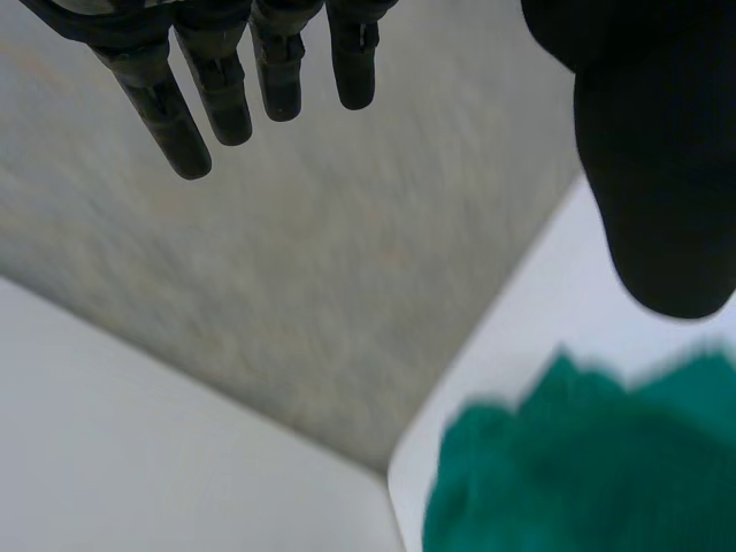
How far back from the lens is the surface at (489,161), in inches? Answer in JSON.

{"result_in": 21.9}

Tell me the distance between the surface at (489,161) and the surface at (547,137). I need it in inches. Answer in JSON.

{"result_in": 3.2}

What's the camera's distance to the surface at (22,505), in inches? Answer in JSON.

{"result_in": 12.4}

